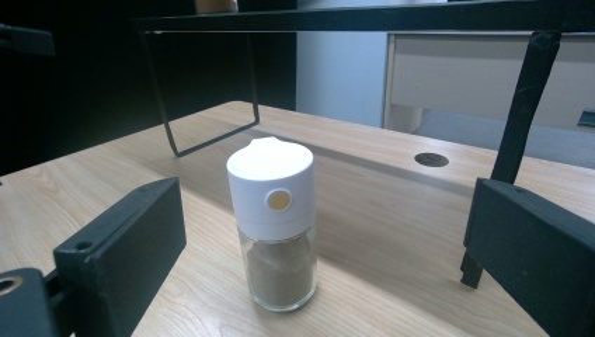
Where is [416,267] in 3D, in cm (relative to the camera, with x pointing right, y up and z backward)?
(13.4, -11.1, -34.2)

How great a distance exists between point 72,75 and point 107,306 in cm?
114.1

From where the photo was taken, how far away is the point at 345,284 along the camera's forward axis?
32.6 centimetres

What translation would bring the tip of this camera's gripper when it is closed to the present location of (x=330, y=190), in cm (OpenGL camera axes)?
(4.6, -2.9, -39.1)

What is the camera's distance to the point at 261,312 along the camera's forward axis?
29.9cm

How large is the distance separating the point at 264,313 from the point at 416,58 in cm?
168.9

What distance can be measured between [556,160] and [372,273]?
7.125 ft

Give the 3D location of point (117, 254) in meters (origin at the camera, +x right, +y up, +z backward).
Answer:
(-0.038, -0.018, -0.064)

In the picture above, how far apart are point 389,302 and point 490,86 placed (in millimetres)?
1582

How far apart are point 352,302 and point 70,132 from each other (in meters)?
1.045

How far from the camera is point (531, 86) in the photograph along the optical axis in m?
0.210

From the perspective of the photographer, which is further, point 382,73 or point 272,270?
point 382,73

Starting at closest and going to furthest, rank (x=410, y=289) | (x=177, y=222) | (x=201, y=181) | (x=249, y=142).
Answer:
(x=177, y=222)
(x=410, y=289)
(x=201, y=181)
(x=249, y=142)

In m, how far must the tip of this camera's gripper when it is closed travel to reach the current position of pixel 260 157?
0.147

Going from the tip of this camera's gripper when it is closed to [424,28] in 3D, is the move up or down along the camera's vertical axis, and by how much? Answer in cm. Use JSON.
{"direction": "up", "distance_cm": 11.6}

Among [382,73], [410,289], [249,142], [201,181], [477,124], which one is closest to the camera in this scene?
[410,289]

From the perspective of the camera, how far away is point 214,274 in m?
0.346

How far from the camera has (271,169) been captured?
24.0 cm

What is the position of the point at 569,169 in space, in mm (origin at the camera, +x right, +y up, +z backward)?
(472, -1, -526)

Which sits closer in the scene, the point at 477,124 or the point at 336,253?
the point at 336,253

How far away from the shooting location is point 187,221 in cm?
44.0

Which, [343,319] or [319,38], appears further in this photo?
[319,38]

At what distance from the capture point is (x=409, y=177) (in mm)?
531

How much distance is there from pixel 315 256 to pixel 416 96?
5.482 ft

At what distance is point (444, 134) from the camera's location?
2.391m

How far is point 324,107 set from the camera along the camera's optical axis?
2049 mm

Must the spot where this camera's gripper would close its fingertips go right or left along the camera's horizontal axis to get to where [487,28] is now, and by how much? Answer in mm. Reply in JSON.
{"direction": "right", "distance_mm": 125}
